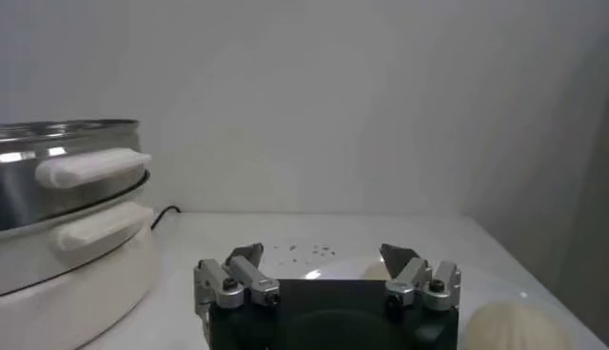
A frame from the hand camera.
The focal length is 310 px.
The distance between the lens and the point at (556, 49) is 51.1 cm.
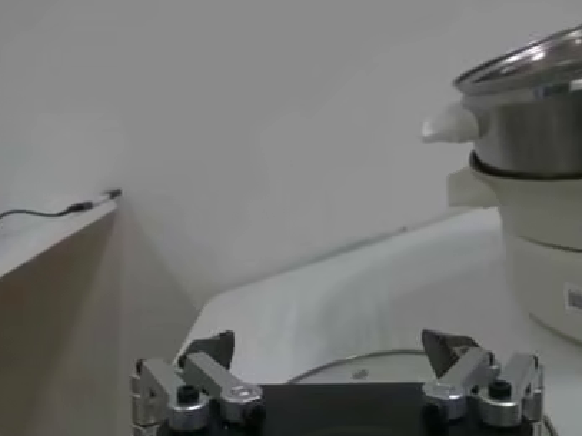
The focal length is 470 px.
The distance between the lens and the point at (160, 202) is 76.9 cm.
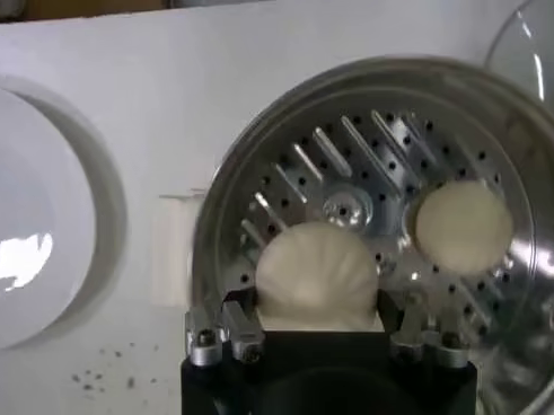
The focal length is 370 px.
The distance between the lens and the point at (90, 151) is 46.2 cm.
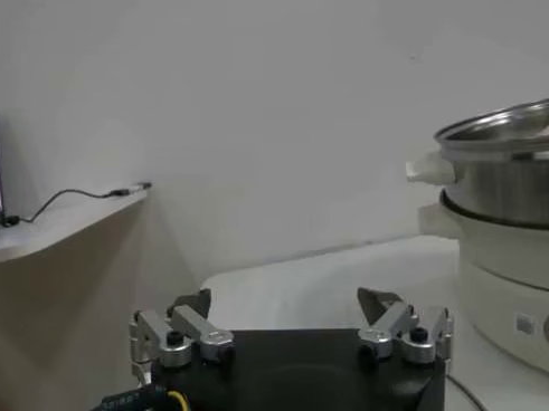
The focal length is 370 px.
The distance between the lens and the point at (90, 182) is 77.4 cm.
